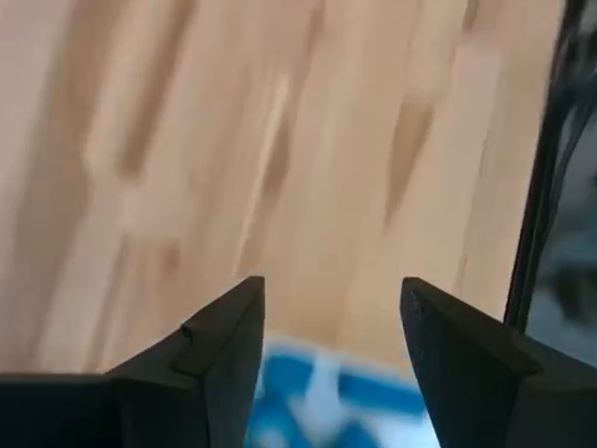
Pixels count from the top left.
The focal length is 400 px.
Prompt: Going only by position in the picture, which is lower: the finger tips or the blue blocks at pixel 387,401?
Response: the blue blocks at pixel 387,401

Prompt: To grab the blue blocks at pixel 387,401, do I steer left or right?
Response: right

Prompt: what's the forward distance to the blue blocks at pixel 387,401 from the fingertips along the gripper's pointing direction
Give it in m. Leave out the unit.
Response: 0.151

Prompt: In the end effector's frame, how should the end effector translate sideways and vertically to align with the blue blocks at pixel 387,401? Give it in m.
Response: right 0.055, down 0.177

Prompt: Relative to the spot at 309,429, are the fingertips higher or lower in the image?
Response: higher

